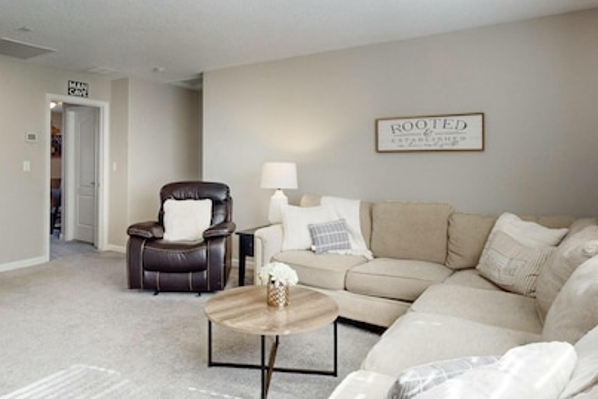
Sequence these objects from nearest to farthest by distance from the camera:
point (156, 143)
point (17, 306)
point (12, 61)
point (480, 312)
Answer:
1. point (480, 312)
2. point (17, 306)
3. point (12, 61)
4. point (156, 143)

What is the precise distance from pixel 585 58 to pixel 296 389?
10.7 feet

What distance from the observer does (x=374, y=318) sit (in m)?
3.27

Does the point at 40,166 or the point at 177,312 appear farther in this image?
the point at 40,166

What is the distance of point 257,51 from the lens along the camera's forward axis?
4.42 m

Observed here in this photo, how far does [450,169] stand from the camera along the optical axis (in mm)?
4114

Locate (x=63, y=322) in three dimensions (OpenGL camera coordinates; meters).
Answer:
(-1.83, -0.95, -3.16)

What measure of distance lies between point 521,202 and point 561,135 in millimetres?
606

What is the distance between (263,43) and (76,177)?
13.0 feet

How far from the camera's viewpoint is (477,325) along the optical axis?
7.56 ft

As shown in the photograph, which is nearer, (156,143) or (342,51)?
(342,51)

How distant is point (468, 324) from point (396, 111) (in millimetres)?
2439

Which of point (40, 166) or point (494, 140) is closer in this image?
point (494, 140)

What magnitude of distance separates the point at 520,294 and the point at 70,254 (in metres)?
5.09

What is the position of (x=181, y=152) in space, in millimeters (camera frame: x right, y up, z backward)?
(-1861, 751, -6475)

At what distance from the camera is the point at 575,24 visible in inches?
141

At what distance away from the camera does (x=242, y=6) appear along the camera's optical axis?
10.2 ft

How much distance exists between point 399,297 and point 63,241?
5384mm

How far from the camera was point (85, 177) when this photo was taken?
618cm

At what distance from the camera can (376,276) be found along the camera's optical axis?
3.31 meters

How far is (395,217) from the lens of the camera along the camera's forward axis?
3908mm

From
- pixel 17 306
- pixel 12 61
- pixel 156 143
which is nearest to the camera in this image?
pixel 17 306

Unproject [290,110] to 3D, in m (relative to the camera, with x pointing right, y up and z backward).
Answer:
(-0.12, 1.01, -4.77)
